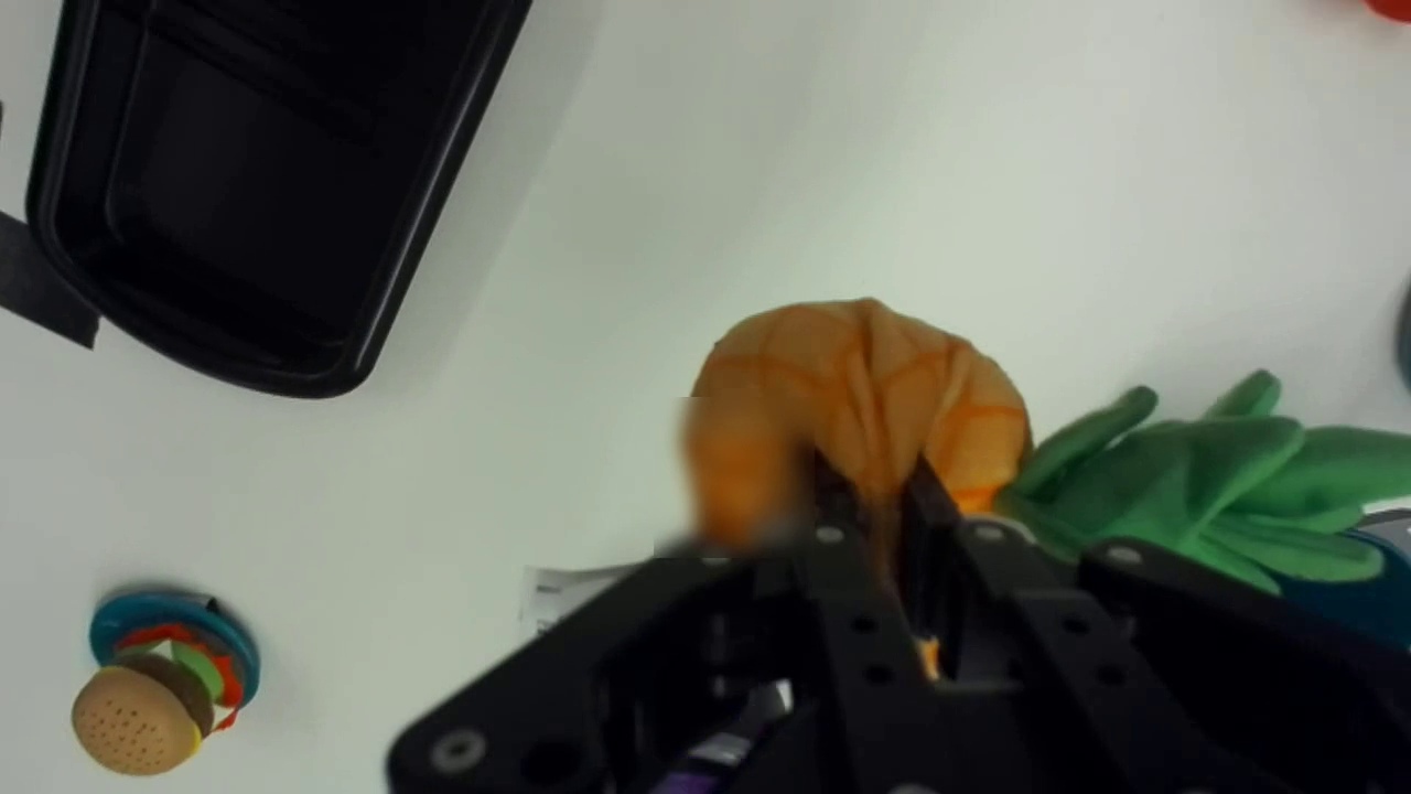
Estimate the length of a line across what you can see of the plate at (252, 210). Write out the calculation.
Physical span ≈ 16.5 cm
Edge pixels: (43, 104), (442, 208)
Apparent span = sqrt((442 - 43)^2 + (208 - 104)^2) = 412 px
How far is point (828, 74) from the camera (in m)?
0.331
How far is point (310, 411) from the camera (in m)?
0.415
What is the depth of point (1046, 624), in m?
0.098
